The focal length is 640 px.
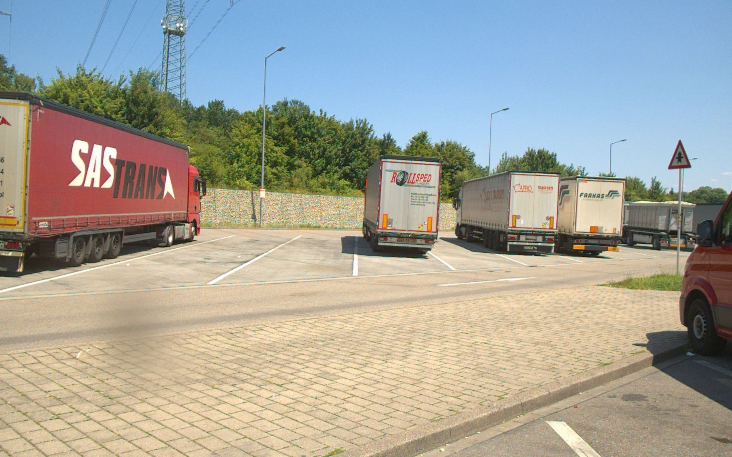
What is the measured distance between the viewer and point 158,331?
868 centimetres

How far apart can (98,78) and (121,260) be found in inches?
1182

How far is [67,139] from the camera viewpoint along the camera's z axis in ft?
54.0

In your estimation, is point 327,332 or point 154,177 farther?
point 154,177

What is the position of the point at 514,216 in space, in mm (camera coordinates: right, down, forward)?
(7388, -591, 32051)

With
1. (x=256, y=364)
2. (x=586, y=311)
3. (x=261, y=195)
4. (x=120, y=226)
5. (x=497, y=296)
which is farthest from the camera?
(x=261, y=195)

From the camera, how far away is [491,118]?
68793mm

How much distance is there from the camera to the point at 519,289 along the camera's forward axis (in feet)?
49.6

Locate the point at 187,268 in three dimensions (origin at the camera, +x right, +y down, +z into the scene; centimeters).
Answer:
(-518, 110, 1869)

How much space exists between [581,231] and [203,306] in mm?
25976

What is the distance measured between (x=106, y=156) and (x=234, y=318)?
1127 cm

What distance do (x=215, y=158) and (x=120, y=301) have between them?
1520 inches

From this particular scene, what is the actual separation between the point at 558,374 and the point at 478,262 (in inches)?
777

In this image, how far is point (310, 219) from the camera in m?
52.2

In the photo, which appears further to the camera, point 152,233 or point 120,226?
point 152,233

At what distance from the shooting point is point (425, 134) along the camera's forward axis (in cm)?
7015

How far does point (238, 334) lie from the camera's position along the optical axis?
7.72 meters

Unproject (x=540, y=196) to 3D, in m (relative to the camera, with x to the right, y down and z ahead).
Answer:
(8.67, -1.53, 32.06)

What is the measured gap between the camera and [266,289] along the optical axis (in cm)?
1440

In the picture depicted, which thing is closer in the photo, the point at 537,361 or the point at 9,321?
the point at 537,361

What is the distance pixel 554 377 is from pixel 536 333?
252 cm

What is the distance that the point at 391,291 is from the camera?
14399 mm

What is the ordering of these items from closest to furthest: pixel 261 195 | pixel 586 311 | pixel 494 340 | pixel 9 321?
pixel 494 340
pixel 9 321
pixel 586 311
pixel 261 195
